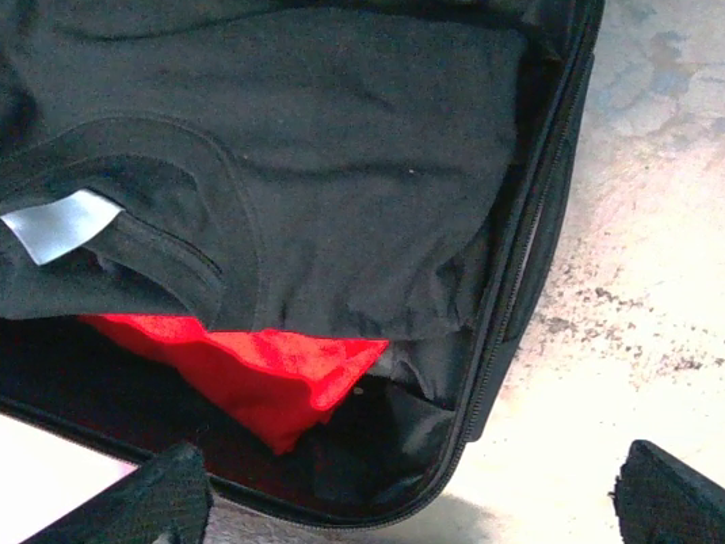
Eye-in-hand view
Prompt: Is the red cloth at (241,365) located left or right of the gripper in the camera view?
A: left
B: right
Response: A

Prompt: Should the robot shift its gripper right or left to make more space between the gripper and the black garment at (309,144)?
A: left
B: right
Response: B

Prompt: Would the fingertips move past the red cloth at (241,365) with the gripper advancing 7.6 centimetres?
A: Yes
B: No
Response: B

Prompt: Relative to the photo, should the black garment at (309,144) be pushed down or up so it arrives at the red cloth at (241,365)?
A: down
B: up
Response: A

